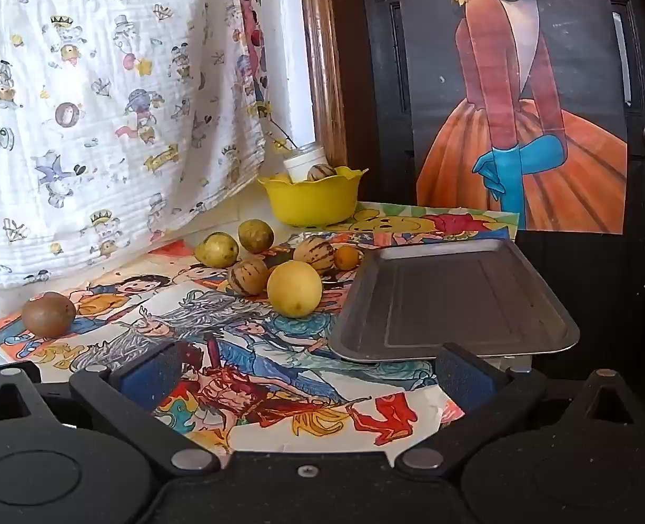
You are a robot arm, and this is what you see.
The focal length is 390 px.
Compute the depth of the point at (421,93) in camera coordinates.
0.947 meters

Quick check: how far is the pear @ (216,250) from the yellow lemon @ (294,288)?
0.210 meters

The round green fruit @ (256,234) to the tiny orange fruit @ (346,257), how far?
0.168 meters

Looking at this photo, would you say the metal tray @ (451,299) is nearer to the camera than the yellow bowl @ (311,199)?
yes

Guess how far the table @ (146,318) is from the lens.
0.391 meters

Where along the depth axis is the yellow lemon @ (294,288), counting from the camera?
0.371 meters

